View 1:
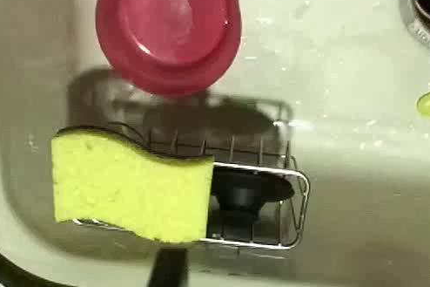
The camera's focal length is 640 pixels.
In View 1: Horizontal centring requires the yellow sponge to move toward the right.
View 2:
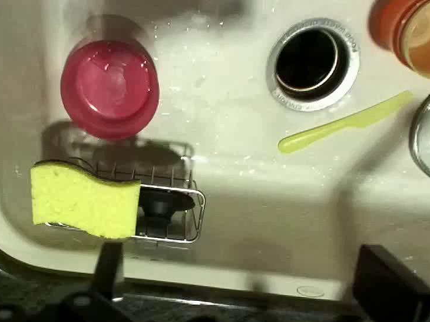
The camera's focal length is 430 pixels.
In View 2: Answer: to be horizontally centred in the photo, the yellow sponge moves right.
